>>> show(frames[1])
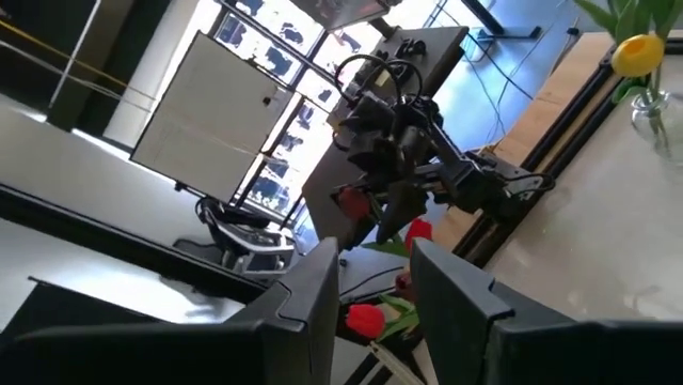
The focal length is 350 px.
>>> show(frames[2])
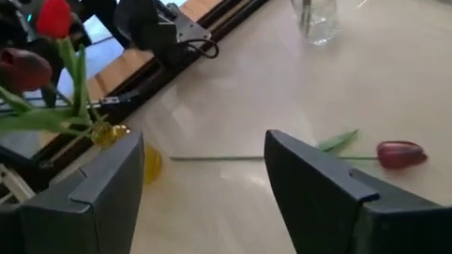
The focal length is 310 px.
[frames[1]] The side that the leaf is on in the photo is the right.
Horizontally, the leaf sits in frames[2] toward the right.
